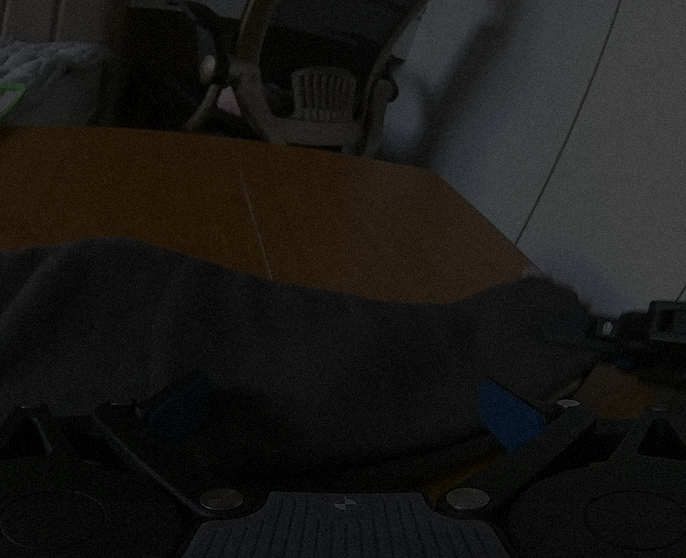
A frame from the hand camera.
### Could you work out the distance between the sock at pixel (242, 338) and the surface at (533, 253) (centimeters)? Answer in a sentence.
A straight line from the sock at pixel (242, 338) to the surface at (533, 253) would be 80.5 centimetres long.

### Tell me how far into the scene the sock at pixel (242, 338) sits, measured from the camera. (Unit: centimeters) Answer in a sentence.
Judging by eye, the sock at pixel (242, 338) is 17.0 centimetres from the camera.

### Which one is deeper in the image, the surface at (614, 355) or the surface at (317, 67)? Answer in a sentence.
Out of the surface at (317, 67) and the surface at (614, 355), the one further from the camera is the surface at (317, 67).

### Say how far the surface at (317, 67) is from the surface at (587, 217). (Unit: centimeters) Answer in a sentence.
The vector from the surface at (317, 67) to the surface at (587, 217) has a length of 63.0 centimetres.

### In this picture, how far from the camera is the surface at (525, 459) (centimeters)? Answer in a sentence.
The depth of the surface at (525, 459) is 7.0 centimetres.

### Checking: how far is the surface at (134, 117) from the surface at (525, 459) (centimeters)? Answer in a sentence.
The segment joining the surface at (134, 117) and the surface at (525, 459) has a length of 167.6 centimetres.

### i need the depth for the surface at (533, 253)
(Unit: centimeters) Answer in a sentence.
The distance from the camera to the surface at (533, 253) comes out to 83.3 centimetres.

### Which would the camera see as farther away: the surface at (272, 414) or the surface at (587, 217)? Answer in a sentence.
Between the surface at (272, 414) and the surface at (587, 217), the object deeper in the scene is the surface at (587, 217).

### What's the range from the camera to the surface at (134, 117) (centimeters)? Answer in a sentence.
Along the camera's viewing axis, the surface at (134, 117) is 137.2 centimetres out.

